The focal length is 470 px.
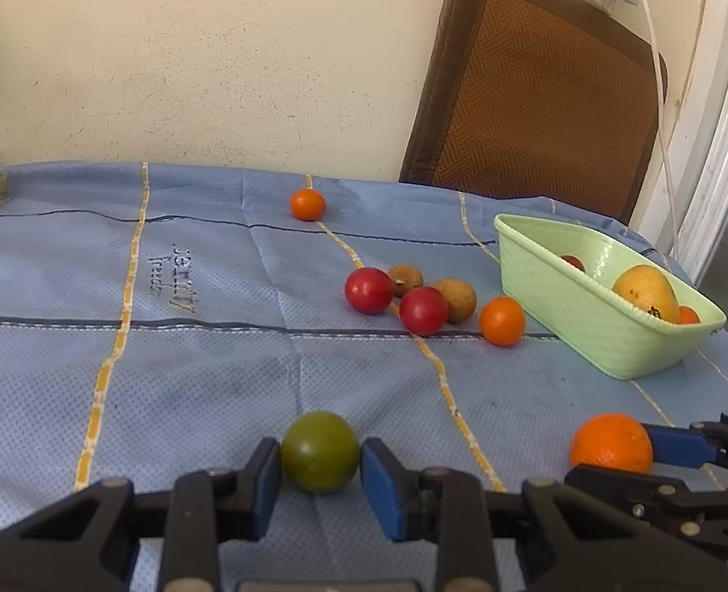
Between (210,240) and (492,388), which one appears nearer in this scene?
(492,388)

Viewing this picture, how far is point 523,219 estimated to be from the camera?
0.384 meters

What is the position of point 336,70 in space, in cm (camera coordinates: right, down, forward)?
(-2.4, -22.3, 43.0)

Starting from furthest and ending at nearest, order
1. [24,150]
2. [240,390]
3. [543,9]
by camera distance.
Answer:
[543,9] → [24,150] → [240,390]

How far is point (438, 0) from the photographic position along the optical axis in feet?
1.371

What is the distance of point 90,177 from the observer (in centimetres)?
37.6

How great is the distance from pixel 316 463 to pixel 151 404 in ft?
0.247

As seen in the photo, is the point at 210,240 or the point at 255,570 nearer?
the point at 255,570

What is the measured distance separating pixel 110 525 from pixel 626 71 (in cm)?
66.4

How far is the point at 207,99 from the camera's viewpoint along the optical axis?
0.407 m

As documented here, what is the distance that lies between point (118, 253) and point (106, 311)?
0.237 ft

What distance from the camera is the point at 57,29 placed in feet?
1.040

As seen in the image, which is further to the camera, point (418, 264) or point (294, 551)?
point (418, 264)

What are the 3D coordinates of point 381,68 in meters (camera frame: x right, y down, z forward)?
(0.021, -0.231, 0.443)

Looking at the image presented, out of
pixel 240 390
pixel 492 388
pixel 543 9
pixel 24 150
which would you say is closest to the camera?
pixel 240 390

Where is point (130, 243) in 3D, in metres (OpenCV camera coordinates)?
(-0.155, -0.038, 0.290)

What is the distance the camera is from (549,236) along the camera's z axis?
40.7 cm

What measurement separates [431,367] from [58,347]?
18.6cm

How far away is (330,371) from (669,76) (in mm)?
687

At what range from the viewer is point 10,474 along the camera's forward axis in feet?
0.398

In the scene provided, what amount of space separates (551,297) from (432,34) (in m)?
0.302

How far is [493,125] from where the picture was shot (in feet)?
1.599

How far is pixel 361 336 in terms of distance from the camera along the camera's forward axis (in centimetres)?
25.6
